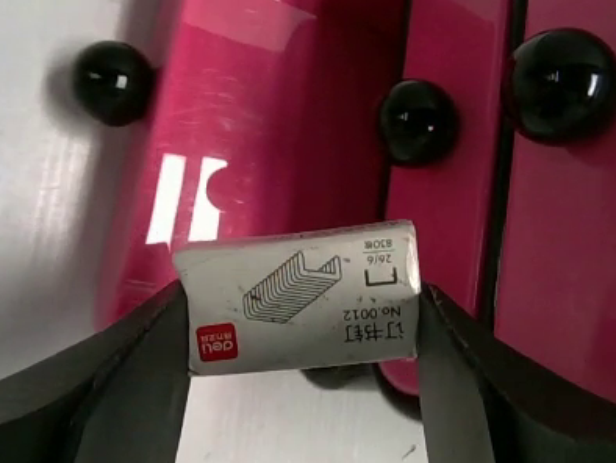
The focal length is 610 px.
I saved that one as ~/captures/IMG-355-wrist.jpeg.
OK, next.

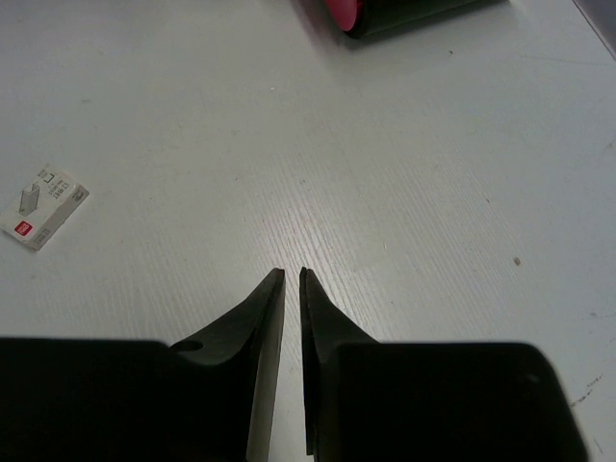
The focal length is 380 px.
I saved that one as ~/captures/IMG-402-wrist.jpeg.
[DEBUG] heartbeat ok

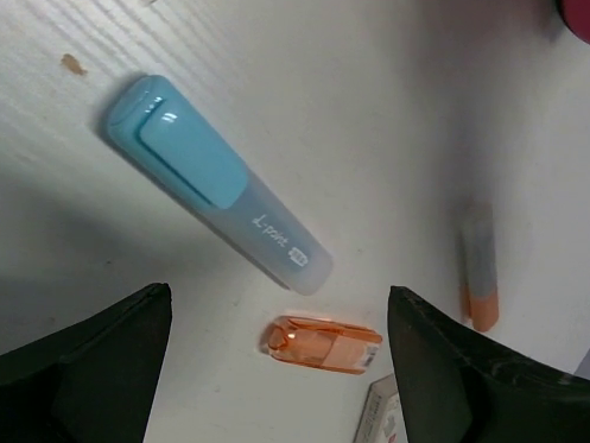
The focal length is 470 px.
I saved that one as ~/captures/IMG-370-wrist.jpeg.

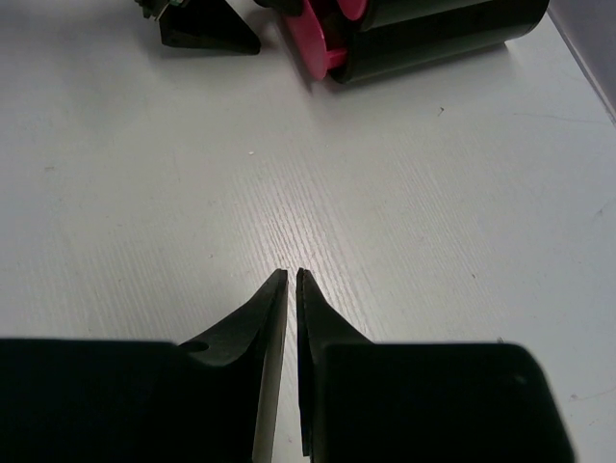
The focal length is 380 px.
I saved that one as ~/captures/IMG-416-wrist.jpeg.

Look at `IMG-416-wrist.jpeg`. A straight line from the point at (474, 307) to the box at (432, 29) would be 224 mm long.
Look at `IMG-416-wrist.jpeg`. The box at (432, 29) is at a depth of 296 mm.
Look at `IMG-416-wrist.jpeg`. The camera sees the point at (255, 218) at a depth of 295 mm.
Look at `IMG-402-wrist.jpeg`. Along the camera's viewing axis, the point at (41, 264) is 265 mm out.
